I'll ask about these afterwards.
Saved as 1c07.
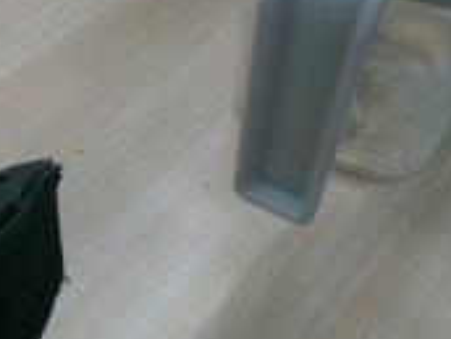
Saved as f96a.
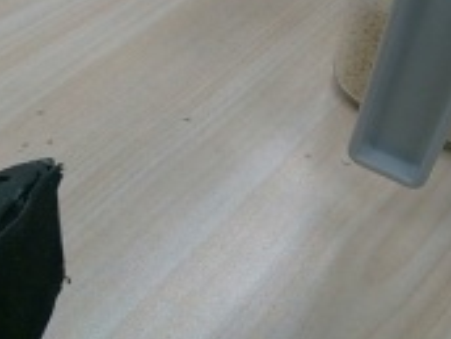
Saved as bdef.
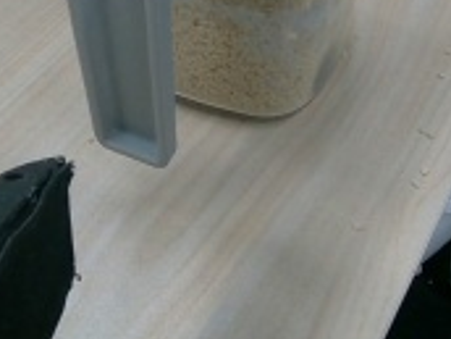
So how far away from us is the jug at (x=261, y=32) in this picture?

155 mm

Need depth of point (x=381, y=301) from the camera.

156 mm

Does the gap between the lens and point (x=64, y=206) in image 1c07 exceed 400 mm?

no

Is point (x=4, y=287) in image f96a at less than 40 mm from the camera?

no

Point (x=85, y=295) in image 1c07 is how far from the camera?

157 mm

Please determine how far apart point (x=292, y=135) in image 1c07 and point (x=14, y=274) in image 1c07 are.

71 mm

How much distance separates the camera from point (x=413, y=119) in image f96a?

142 mm

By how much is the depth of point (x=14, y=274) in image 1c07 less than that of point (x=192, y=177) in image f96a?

102 mm

